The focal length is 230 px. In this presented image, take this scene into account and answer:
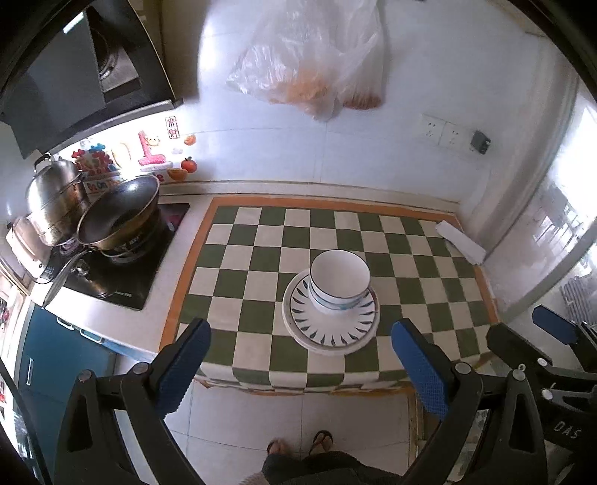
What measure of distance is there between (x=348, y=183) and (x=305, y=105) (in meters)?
0.33

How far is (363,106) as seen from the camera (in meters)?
0.46

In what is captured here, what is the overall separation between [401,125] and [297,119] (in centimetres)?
29.6

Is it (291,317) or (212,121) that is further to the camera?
(212,121)

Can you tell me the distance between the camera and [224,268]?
1.836 feet

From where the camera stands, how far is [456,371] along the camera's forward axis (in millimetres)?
65

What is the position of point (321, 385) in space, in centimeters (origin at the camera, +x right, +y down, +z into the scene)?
(4.1, 27.9, 43.5)

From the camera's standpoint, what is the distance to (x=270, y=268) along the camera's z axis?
0.57m

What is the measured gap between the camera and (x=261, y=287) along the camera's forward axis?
1.741 ft

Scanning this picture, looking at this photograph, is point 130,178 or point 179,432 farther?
point 179,432

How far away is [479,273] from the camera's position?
1.902 ft

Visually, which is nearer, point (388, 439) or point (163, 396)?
point (163, 396)

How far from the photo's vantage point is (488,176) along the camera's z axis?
1.880ft

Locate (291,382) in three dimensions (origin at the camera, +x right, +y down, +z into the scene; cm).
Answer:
(-2.2, 26.2, 42.0)

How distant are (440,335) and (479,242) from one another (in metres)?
0.45

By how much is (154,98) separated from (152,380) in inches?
24.82

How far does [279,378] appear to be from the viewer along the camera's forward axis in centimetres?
41.0
